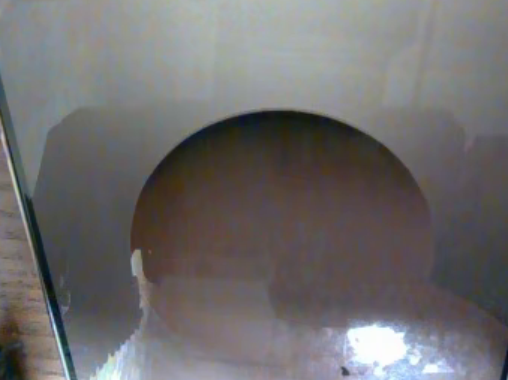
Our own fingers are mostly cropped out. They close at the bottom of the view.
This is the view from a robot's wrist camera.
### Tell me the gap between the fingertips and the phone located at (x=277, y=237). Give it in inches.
My estimate: 1.2 inches.

